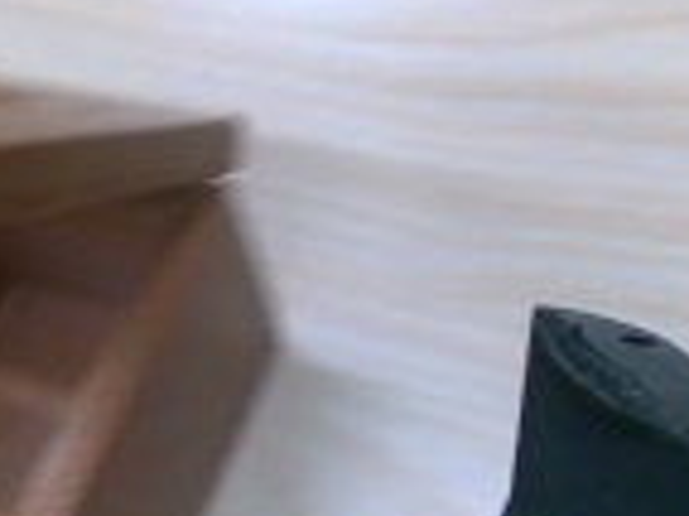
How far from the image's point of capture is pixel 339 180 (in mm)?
233

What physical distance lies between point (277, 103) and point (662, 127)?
3.21 inches

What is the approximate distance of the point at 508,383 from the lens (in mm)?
203

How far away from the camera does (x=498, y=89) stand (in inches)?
9.48

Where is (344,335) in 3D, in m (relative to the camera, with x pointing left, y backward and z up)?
(0.001, -0.213, -0.016)

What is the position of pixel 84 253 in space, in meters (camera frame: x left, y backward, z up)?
(0.051, -0.199, 0.001)

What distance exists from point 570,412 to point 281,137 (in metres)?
0.157

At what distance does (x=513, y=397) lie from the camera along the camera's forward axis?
0.201m

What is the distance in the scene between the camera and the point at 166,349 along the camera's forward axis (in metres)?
0.162

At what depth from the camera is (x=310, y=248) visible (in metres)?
0.224

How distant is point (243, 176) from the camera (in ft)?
0.779

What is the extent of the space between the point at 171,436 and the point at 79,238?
1.83 inches

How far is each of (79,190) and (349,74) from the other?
0.374ft

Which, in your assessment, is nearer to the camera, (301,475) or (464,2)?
(301,475)

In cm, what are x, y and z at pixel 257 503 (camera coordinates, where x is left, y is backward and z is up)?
(1.6, -19.5, -4.6)

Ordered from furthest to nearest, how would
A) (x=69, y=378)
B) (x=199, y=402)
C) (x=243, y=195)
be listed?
(x=243, y=195) > (x=69, y=378) > (x=199, y=402)

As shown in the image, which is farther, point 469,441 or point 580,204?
point 580,204

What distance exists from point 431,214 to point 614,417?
0.138 m

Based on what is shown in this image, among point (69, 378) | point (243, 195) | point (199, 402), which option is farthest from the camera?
point (243, 195)

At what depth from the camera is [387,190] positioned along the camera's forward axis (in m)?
0.230

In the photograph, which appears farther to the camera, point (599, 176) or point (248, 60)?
point (248, 60)

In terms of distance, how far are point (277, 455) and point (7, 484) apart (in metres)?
0.054

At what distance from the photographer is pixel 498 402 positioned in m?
0.201
